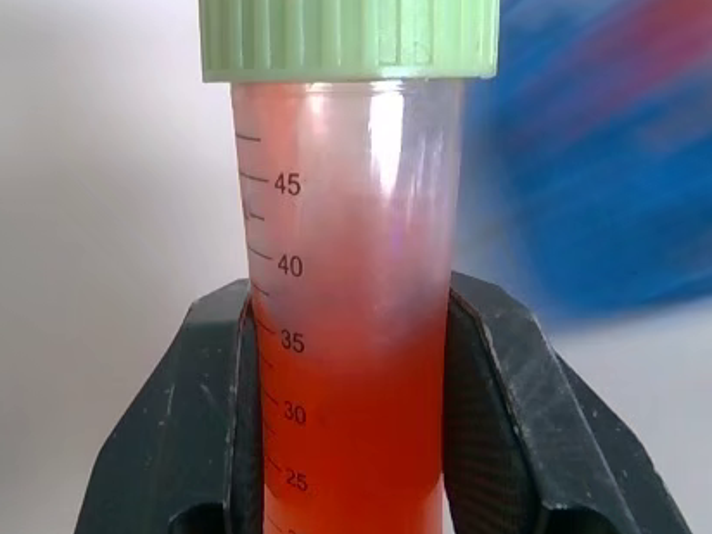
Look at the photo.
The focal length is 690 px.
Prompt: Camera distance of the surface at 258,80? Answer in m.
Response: The distance from the camera to the surface at 258,80 is 0.068 metres.

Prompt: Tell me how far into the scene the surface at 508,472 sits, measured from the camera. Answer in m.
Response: The depth of the surface at 508,472 is 0.065 metres.

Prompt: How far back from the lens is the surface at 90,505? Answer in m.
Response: The camera is separated from the surface at 90,505 by 0.059 metres.

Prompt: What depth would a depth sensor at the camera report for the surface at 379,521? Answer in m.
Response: The surface at 379,521 has a depth from the camera of 0.083 metres.

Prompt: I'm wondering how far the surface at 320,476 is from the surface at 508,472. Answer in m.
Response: As the crow flies, the surface at 508,472 to the surface at 320,476 is 0.025 metres.

